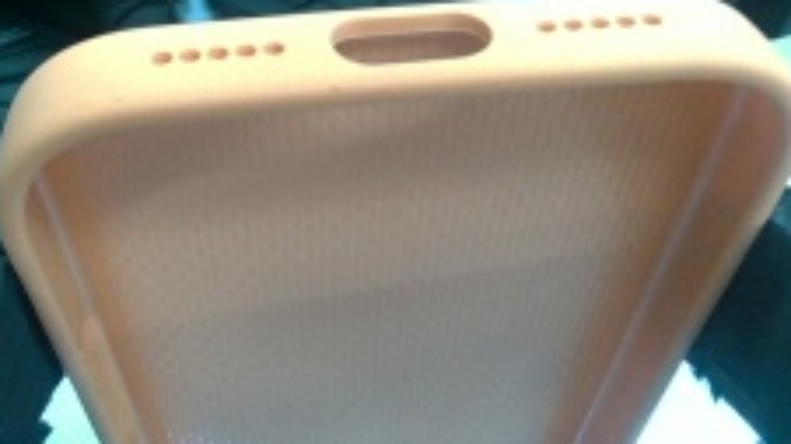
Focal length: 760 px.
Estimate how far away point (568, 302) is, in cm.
8.9
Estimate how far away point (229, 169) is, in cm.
7.0
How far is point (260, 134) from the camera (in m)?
0.067
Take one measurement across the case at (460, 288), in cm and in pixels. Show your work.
Physical size ≈ 6.9 cm
Edge pixels: (37, 309), (730, 276)
Size in the image = √((730 − 37)² + (309 − 276)²) = 694 px
